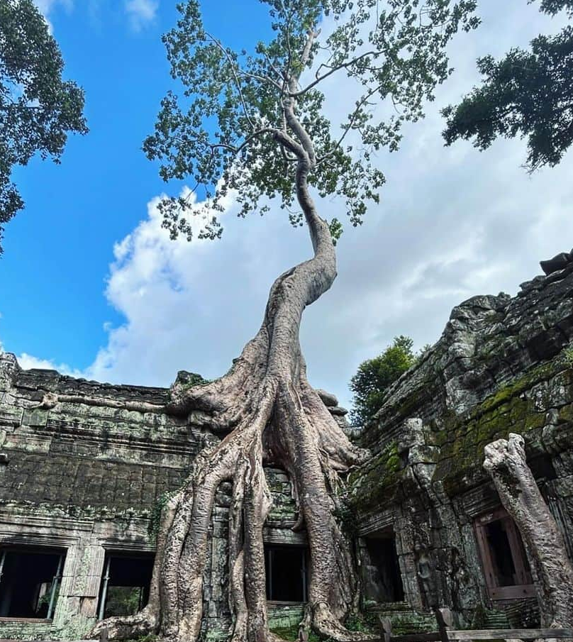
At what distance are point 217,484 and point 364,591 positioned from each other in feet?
8.72

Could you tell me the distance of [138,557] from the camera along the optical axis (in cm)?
777

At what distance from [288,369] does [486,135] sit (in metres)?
7.06

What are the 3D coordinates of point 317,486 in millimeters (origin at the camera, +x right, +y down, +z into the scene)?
(487, 2684, 7911)

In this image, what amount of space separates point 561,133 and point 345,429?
8000 millimetres

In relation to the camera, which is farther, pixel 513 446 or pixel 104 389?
pixel 104 389

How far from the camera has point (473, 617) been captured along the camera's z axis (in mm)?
4858

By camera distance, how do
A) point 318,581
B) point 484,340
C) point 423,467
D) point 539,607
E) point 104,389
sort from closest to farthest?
point 539,607
point 423,467
point 318,581
point 484,340
point 104,389

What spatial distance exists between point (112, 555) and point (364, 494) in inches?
158

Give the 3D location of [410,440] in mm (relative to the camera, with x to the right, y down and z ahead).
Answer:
(1547, 1498, 6203)

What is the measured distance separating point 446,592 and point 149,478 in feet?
17.5

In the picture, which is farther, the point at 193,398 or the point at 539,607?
the point at 193,398

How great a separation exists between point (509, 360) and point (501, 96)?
6651 mm

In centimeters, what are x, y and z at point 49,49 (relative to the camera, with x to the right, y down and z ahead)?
(-703, -807, 1394)

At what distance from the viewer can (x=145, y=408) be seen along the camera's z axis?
971cm

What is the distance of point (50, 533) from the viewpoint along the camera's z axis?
7.03 meters

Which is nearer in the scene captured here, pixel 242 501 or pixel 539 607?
pixel 539 607

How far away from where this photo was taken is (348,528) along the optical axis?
7620 mm

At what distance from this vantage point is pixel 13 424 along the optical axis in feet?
28.2

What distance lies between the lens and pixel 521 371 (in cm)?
719

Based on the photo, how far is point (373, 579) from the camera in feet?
23.9

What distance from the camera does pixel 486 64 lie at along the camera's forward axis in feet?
35.6

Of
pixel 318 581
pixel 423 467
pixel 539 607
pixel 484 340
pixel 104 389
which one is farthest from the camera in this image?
pixel 104 389
